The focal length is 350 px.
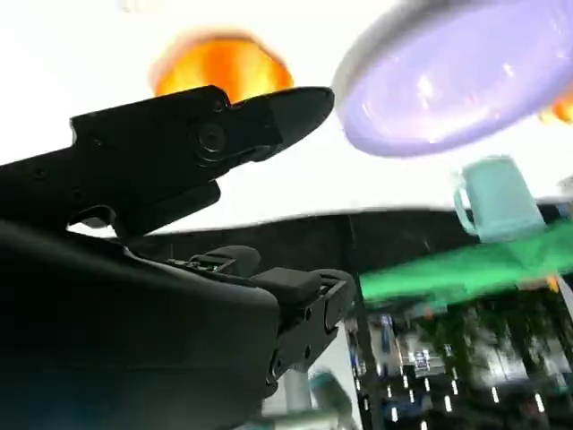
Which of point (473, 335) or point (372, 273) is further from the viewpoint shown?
point (473, 335)

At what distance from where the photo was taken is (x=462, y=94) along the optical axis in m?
0.32

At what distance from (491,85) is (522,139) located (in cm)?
16.6

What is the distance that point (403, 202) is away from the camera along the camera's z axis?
58.7cm

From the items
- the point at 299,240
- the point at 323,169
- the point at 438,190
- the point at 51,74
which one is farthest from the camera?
the point at 299,240

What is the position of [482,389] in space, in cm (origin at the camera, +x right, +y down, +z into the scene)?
(229.8, 201.9, 409.0)

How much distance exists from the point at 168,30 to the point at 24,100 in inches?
5.14

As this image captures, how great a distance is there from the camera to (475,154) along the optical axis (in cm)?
45.2

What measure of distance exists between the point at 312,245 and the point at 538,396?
454.8 cm

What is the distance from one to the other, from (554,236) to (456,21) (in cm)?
99.0

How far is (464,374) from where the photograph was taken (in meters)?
3.92

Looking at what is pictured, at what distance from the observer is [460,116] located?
0.34 m

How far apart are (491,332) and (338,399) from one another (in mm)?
3432

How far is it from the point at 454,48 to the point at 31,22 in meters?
0.29

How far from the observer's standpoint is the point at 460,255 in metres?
0.90

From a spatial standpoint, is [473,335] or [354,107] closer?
[354,107]

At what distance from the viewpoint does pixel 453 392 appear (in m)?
4.15

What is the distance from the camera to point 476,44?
0.27 m

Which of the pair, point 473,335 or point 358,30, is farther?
point 473,335

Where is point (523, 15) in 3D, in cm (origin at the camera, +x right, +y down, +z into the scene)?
(16.9, -14.5, 24.8)

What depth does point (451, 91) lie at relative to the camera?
31.6 centimetres

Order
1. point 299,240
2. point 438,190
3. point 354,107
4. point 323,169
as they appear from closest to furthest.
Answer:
point 354,107
point 323,169
point 438,190
point 299,240

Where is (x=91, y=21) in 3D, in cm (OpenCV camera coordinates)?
(-11.8, -11.9, 21.0)
